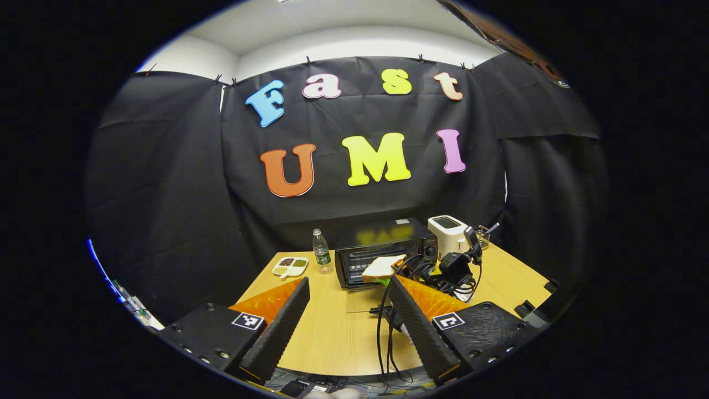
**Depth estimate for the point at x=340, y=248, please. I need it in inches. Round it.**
20 in

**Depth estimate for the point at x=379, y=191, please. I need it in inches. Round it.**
35 in

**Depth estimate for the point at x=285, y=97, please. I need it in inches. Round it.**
30 in

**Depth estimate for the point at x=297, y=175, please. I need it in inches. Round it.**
34 in

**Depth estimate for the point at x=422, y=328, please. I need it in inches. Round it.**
3 in

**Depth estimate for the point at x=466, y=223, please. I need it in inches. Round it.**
36 in

